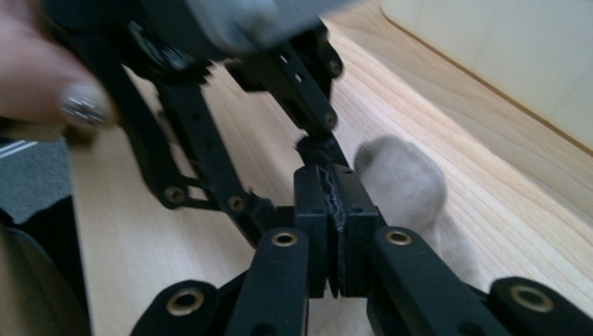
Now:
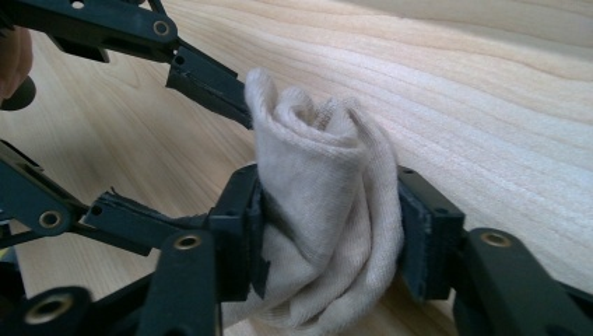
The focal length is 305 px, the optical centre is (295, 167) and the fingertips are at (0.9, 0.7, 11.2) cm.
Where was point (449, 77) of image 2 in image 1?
[523, 219]
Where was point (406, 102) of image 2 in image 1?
[486, 224]
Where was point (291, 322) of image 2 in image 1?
out of view
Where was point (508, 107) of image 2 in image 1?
[564, 263]
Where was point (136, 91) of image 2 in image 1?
[236, 98]
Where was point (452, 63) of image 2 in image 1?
[527, 209]
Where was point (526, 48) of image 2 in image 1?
[584, 223]
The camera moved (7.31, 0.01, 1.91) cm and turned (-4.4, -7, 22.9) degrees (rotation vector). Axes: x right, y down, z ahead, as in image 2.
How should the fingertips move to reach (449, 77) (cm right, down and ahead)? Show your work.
Match in image 1: (523, 219)
Lens distortion: small
Without the rotation = (523, 219) rotated by (4.4, 7, -22.9) degrees = (585, 89)
Shift in x = 585 − 449 = 136 px
Pixels from centre = 585 − 295 = 290 px
Depth = (focal length × move right − pixels from centre × move ahead) ÷ shift = (305 × 7.31 − 290 × 1.91) ÷ 136 = (2229.55 − 553.9) ÷ 136 = 1675.65 ÷ 136 = 12.3 cm
Right of the camera = (x − centre x) × depth ÷ focal length = (449 − 295) × 12.3 ÷ 305 = 6.2 cm
Down from the camera = (y − centre y) × depth ÷ focal length = (77 − 167) × 12.3 ÷ 305 = -3.6 cm
From the fingertips = (right, down, depth) − fingertips = (6.2, -3.6, 12.3) − (0.9, 0.7, 11.2) = (5.3, -4.3, 1.1) cm
Would closing now pinch that exact spot? no
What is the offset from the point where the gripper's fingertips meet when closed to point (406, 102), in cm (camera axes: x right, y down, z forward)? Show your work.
Match in image 1: (486, 224)
Lens distortion: small
Without the rotation = (486, 224) rotated by (4.4, 7, -22.9) degrees = (545, 111)
Shift in x = 545 − 406 = 139 px
Pixels from centre = 545 − 295 = 250 px
Depth = (focal length × move right − pixels from centre × move ahead) ÷ shift = (305 × 7.31 − 250 × 1.91) ÷ 139 = (2229.55 − 477.5) ÷ 139 = 1752.05 ÷ 139 = 12.6 cm
Right of the camera = (x − centre x) × depth ÷ focal length = (406 − 295) × 12.6 ÷ 305 = 4.6 cm
Down from the camera = (y − centre y) × depth ÷ focal length = (102 − 167) × 12.6 ÷ 305 = -2.7 cm
From the fingertips = (right, down, depth) − fingertips = (4.6, -2.7, 12.6) − (0.9, 0.7, 11.2) = (3.7, -3.4, 1.4) cm
Would closing now pinch that exact spot? no
